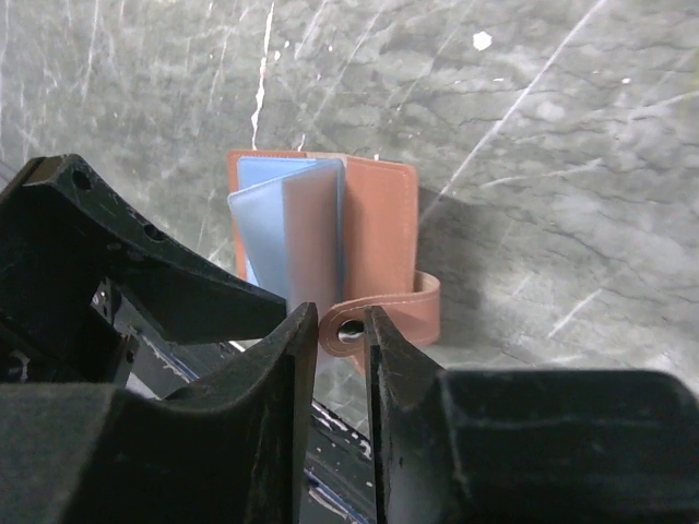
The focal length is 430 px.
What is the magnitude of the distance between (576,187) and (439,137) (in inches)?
2.38

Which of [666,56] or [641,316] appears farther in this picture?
[641,316]

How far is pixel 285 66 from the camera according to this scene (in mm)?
228

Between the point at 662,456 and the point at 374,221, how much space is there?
0.516 ft

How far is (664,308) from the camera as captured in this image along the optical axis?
15.9cm

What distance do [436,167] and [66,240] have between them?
154 millimetres

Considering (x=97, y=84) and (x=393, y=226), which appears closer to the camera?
(x=393, y=226)

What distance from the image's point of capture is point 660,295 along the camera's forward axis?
6.25 inches

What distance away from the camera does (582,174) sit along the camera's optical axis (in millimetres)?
163

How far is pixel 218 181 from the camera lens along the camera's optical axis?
28.1 cm

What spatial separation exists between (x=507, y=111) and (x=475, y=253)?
0.203ft

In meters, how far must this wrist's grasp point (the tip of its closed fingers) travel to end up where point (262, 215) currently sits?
0.057

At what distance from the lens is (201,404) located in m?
0.040

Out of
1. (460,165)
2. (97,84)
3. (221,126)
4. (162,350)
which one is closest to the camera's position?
(460,165)

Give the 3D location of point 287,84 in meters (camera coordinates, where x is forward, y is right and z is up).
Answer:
(0.230, -0.038, 0.094)

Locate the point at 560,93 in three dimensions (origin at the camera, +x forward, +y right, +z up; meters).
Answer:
(0.160, 0.076, 0.062)

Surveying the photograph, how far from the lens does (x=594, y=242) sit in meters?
0.167

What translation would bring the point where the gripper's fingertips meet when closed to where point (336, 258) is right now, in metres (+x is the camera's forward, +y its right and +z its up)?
(0.054, -0.007, 0.017)

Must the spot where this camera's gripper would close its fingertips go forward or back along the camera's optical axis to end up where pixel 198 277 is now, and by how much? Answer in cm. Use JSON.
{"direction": "forward", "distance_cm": 2.9}

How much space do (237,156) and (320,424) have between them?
0.588 feet

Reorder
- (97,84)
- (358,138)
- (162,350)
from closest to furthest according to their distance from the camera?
1. (358,138)
2. (97,84)
3. (162,350)

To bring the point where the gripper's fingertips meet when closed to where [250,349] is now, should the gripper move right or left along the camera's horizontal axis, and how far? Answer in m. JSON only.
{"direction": "left", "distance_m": 0.022}

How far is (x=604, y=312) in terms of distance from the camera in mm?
171

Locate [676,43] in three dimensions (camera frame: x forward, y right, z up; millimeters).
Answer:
(139, 104, 70)

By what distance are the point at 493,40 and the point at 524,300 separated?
0.355 ft

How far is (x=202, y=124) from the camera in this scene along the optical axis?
0.905 ft

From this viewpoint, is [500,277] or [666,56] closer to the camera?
[666,56]
